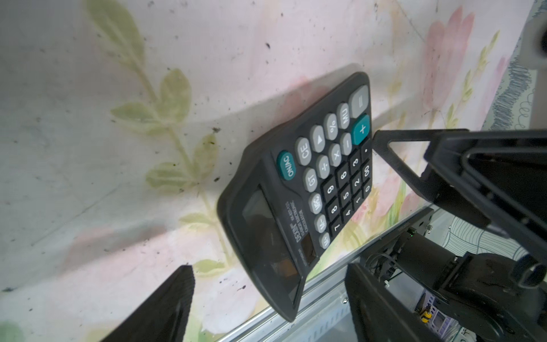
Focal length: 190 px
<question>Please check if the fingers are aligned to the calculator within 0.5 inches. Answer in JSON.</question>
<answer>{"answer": false}</answer>
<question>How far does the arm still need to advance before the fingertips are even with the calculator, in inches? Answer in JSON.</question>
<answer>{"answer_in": 1.6}</answer>
